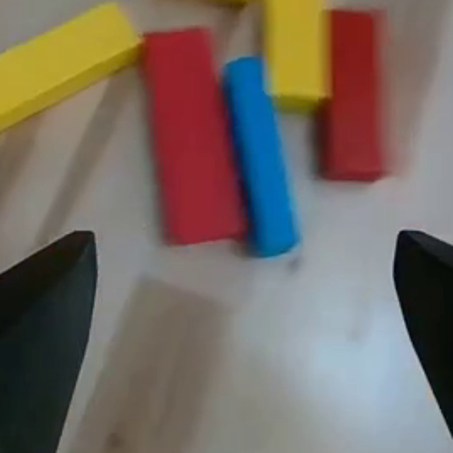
(1) Should I advise someone starting from the yellow block at 42,69 to search to the right in the image for the small blue rectangular block at 275,234?
Solution: yes
(2) After rotating the image a quarter turn to the left, would the small blue rectangular block at 275,234 sit above or below the yellow block at 42,69?
Solution: above
(3) If a horizontal line sweeps up the photo from its bottom edge, which would it touch first, the yellow block at 42,69 or the small blue rectangular block at 275,234?
Solution: the small blue rectangular block
